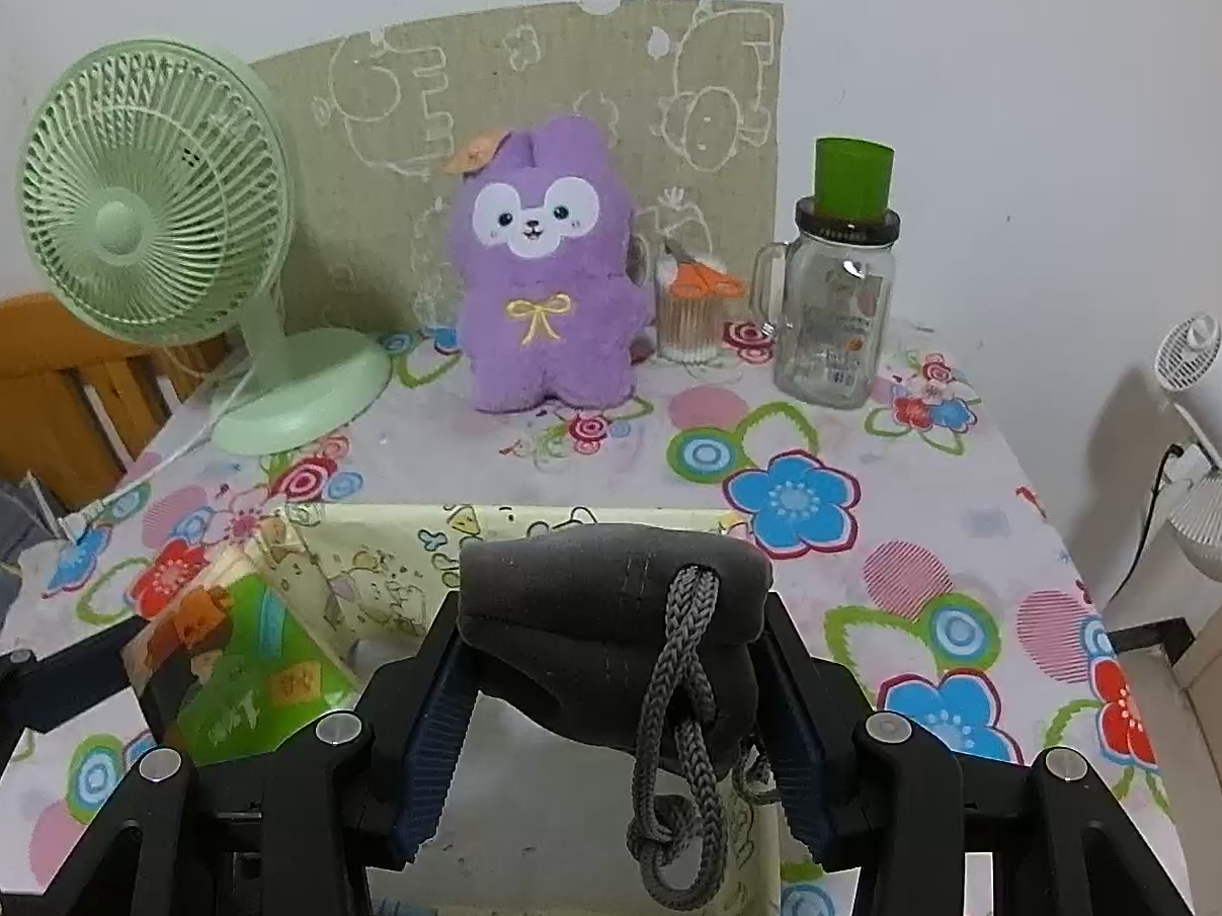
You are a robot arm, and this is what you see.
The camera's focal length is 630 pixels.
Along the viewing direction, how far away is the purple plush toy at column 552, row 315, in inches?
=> about 16.3 inches
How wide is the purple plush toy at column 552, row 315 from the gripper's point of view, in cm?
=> about 12.0 centimetres
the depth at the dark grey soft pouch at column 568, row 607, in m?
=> about 0.090 metres
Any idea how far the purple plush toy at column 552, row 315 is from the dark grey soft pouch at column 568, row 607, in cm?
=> about 34.6 centimetres
